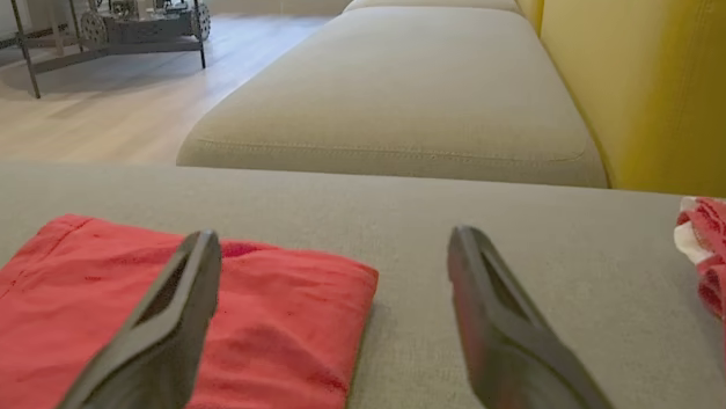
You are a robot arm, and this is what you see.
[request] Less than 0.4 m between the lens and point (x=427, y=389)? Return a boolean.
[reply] true
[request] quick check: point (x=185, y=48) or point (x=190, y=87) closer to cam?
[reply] Pretty sure it's point (x=190, y=87).
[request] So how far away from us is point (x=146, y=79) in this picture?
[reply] Close to 2.376 m.
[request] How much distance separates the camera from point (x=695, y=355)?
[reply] Roughly 0.299 m.
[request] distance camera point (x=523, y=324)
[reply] 0.084 m.
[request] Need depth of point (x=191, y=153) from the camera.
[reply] 0.751 m.
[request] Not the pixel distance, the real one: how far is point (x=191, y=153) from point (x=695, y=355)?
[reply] Straight line: 0.619 m.
